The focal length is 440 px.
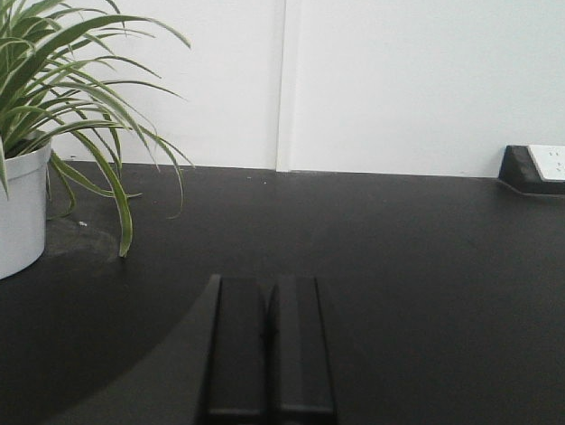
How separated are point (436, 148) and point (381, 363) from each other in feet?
1.953

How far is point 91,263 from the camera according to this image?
1.618 ft

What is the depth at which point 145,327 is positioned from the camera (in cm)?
40.1

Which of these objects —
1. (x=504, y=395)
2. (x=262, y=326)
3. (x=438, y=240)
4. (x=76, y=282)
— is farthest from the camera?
(x=438, y=240)

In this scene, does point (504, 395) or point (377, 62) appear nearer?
point (504, 395)

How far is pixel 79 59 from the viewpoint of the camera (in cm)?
73.1

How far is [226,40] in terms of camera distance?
2.497 ft

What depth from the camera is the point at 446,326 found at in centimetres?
43.0

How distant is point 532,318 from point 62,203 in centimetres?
59.7

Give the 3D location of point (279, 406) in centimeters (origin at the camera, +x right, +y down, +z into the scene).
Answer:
(-0.1, 3.2, 7.5)

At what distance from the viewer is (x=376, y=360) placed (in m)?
0.381

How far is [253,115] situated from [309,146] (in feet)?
0.402

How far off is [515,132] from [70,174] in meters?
0.796

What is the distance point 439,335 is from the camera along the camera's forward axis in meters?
0.418

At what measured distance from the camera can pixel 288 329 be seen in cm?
9.4

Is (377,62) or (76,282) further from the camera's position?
(377,62)

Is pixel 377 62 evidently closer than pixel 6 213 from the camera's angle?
No

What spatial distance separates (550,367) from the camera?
38.5cm

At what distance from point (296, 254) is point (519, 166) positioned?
0.512 m

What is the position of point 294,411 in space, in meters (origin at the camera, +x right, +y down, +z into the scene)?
(0.002, 0.032, 0.074)

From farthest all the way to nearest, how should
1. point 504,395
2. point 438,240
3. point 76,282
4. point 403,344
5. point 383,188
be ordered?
point 383,188 > point 438,240 > point 76,282 > point 403,344 > point 504,395

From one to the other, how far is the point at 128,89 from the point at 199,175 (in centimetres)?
19.6

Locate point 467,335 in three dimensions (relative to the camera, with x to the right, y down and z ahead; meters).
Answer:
(0.169, 0.112, 0.420)
